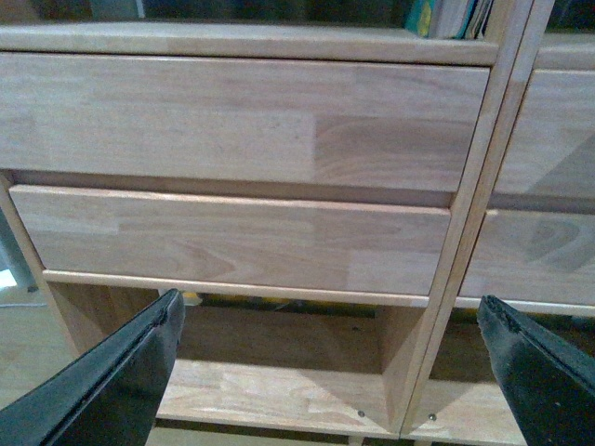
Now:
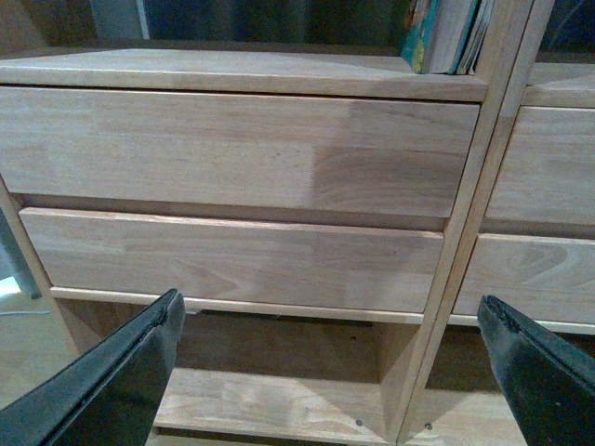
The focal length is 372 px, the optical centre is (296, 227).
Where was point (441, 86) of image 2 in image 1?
[449, 49]
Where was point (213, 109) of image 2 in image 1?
[210, 75]
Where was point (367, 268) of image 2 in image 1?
[371, 247]
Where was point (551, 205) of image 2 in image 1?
[563, 178]
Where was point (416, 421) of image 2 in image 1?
[420, 412]
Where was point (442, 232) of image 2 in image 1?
[449, 208]
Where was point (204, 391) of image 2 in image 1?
[202, 382]
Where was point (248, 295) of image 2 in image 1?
[247, 276]
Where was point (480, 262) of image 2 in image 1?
[488, 240]
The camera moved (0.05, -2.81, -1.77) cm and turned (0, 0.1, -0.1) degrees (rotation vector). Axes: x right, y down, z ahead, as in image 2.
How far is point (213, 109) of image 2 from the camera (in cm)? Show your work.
In image 1: (210, 75)
Lens distortion: small
Corrected for the turn = (210, 75) rotated by (0, -0.1, 0.1) degrees = (210, 75)
Shift in y = 75 - 109 = -34 px
Pixels from centre = 75 - 227 = -152 px
Depth = (focal length × move down - pixels from centre × move ahead) / shift = (372 × (-2.81) - (-152) × (-1.77)) / (-34) = (-1045.32 - 269.04) / (-34) = -1314.36 / (-34) = 38.7 cm
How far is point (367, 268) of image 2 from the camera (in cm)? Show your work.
In image 1: (371, 247)
Lens distortion: small
Corrected for the turn = (371, 247) rotated by (0, -0.1, 0.1) degrees = (370, 247)
Shift in y = 247 - 268 = -21 px
Pixels from centre = 247 - 227 = 20 px
Depth = (focal length × move down - pixels from centre × move ahead) / shift = (372 × (-2.81) - 20 × (-1.77)) / (-21) = (-1045.32 - (-35.4)) / (-21) = -1009.92 / (-21) = 48.1 cm
